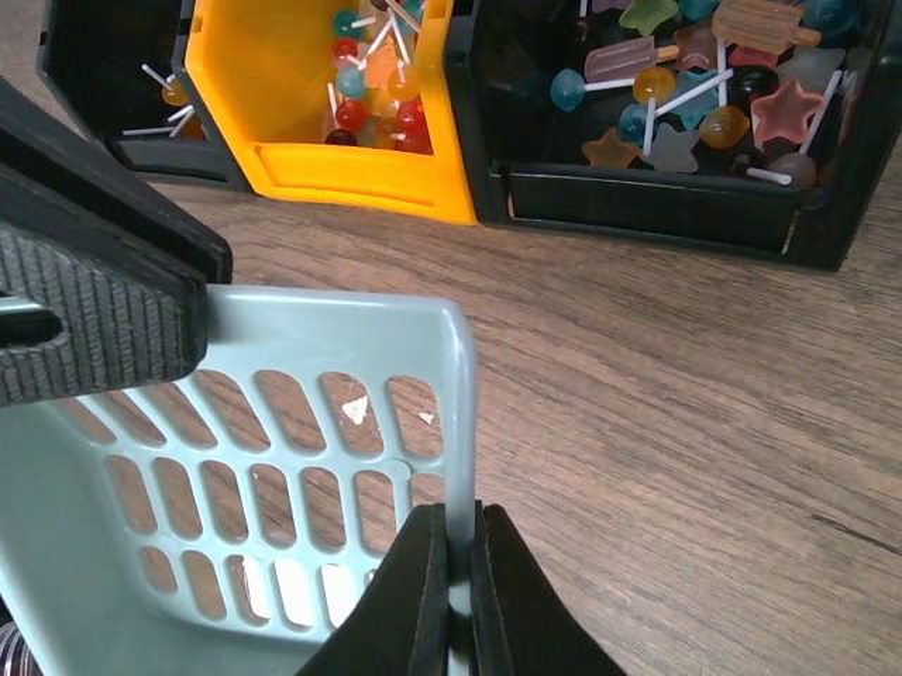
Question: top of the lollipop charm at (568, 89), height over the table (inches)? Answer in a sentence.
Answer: Its top is 0.7 in up.

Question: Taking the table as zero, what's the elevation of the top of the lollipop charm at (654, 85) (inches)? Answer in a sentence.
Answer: Its top is 0.7 in up.

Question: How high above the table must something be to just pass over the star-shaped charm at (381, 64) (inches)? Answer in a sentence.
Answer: It reaches 0.7 in.

